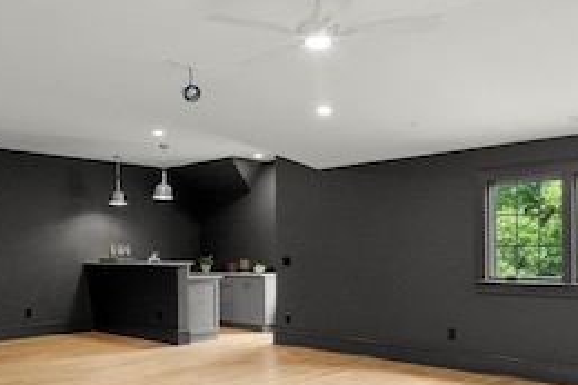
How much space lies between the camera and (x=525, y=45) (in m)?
4.16

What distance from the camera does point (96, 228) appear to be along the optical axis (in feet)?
31.9

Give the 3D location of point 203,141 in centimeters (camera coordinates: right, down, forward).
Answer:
(-110, -60, 783)

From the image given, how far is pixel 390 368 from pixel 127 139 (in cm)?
418

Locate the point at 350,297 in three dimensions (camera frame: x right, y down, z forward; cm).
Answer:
(75, 136, 786)

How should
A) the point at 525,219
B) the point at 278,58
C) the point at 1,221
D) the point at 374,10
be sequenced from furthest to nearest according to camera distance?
the point at 1,221 > the point at 525,219 > the point at 278,58 > the point at 374,10

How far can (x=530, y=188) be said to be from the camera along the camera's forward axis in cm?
675

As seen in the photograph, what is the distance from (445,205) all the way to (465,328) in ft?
4.53

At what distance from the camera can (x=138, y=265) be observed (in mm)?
8744

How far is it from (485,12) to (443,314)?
4125 millimetres

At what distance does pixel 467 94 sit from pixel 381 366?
3.25 metres

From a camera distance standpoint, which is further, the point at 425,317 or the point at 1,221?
the point at 1,221

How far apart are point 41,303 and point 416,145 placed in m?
5.84

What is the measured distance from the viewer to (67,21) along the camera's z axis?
12.6 feet

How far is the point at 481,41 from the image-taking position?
4.10 m

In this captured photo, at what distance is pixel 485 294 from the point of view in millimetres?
6738

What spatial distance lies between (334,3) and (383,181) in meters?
4.62

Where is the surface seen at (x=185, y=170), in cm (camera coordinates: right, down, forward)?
(-181, -33, 1063)

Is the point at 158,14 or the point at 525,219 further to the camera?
the point at 525,219

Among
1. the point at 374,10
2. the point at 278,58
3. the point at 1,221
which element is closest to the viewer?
the point at 374,10

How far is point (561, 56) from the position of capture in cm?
432

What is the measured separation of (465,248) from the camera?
697 cm

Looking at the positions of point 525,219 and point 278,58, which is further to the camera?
point 525,219
